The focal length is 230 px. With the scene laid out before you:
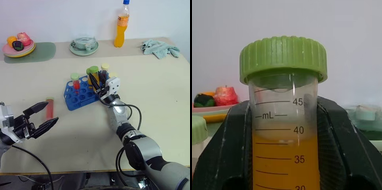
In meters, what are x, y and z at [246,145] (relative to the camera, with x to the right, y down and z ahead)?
(-0.012, 0.015, 0.069)

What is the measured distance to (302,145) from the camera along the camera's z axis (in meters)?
0.082

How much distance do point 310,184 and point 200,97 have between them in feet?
1.912

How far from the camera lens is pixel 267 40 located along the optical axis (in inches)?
3.01

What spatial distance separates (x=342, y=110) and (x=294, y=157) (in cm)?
2.3

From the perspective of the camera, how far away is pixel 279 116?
0.080m

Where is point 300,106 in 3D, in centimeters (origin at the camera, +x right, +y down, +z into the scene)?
(0.4, 0.4, 8.1)

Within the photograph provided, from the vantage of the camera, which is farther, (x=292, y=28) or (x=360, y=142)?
(x=292, y=28)

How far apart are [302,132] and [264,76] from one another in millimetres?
24

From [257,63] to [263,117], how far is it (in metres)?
0.019

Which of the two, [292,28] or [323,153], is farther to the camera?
[292,28]

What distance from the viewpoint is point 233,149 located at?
0.065 meters

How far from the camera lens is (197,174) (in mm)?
59

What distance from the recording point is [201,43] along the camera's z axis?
0.728 meters

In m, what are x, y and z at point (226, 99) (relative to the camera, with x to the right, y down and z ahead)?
(-0.172, 0.012, 0.641)

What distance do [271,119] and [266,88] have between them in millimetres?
11

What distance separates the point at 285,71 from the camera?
0.079 meters

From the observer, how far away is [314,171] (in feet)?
0.278

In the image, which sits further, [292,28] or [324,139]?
[292,28]

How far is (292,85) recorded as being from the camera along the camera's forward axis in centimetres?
8.0
